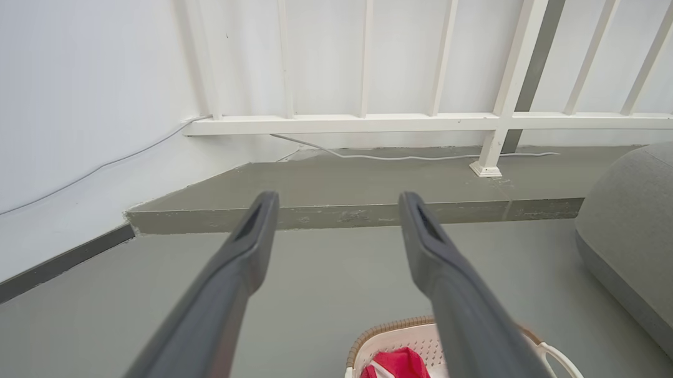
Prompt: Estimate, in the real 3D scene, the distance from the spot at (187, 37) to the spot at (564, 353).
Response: ~100 centimeters

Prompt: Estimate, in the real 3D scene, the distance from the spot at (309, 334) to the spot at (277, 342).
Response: ~6 centimeters

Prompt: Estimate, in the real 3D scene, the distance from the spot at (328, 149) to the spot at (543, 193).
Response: ~64 centimeters

